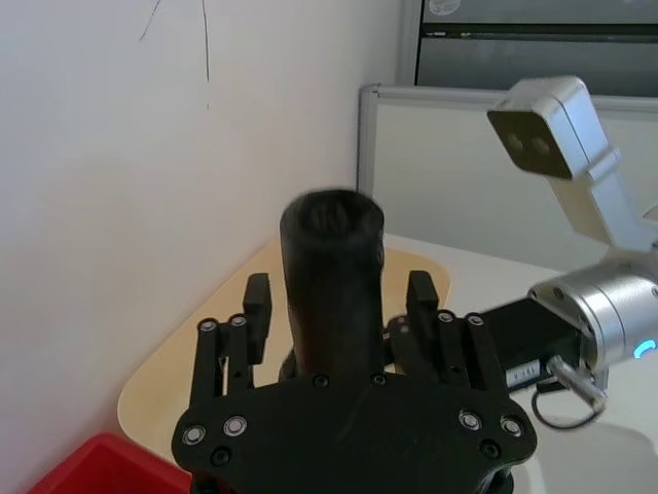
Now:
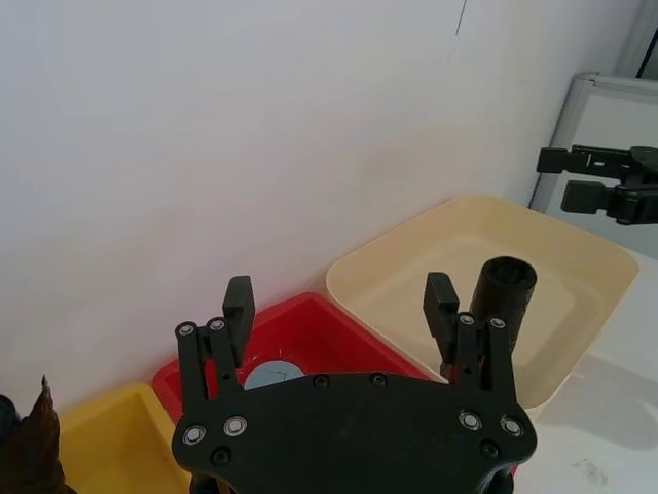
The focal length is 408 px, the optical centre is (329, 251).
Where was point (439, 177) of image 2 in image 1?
[242, 228]
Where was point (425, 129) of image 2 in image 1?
[204, 187]
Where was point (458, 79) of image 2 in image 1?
[228, 124]
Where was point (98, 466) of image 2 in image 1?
out of view
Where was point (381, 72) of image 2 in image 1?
[114, 144]
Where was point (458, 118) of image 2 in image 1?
[243, 164]
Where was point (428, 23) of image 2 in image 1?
[163, 74]
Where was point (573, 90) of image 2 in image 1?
[362, 102]
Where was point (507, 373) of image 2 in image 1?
on the gripper
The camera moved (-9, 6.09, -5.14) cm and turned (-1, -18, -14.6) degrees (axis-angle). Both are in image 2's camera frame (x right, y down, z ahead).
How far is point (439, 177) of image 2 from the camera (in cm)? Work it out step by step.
Same point in image 1: (242, 228)
Lens distortion: small
Corrected for the turn = (242, 228) rotated by (1, 18, 14.6) degrees = (380, 217)
Shift in x = 380 - 439 = -59 px
Pixels from centre = 380 - 329 = 51 px
Depth = (focal length * move right - pixels from centre * move ahead) / shift = (408 * (-9) - 51 * (-5.14)) / (-59) = (-3672 - (-262.14)) / (-59) = -3409.86 / (-59) = 57.8 cm
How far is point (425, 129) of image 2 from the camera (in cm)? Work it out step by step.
Same point in image 1: (204, 187)
Lens distortion: small
Corrected for the turn = (204, 187) rotated by (1, 18, 14.6) degrees = (354, 170)
Shift in x = 354 - 425 = -71 px
Pixels from centre = 354 - 329 = 25 px
Depth = (focal length * move right - pixels from centre * move ahead) / shift = (408 * (-9) - 25 * (-5.14)) / (-71) = (-3672 - (-128.5)) / (-71) = -3543.5 / (-71) = 49.9 cm
